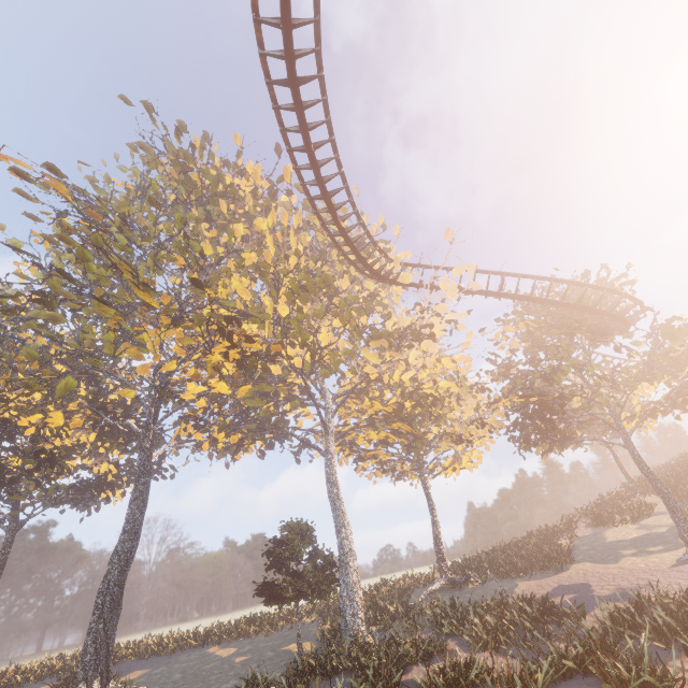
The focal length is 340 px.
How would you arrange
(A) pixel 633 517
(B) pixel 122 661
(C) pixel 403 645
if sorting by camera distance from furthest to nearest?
(A) pixel 633 517, (B) pixel 122 661, (C) pixel 403 645

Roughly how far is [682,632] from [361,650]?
1253cm

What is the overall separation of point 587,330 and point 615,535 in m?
16.4

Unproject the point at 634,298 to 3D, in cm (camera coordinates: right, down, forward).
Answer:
(1747, -275, 2067)

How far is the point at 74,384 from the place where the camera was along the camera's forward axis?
66.7ft

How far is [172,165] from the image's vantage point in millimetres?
29484

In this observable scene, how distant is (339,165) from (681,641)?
71.8ft

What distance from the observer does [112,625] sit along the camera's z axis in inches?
716

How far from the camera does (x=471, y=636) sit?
15625mm

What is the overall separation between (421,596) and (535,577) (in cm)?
770

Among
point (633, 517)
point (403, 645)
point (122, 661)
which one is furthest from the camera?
point (633, 517)

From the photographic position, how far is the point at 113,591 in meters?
18.8

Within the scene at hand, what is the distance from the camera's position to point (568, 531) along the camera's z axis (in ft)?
95.0

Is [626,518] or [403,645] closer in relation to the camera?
[403,645]

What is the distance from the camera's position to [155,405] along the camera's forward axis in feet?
82.5

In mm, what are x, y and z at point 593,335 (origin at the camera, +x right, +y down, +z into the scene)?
(17971, -580, 24734)

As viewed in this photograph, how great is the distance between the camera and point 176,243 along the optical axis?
20531 mm

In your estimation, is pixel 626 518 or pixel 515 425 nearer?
pixel 515 425

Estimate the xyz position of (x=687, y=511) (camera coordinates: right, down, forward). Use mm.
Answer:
(25585, 12452, 25625)

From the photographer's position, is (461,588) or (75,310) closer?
(75,310)

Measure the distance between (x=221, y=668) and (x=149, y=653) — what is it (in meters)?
9.02

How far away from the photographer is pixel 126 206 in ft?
88.1

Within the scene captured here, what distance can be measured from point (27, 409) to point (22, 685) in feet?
61.9
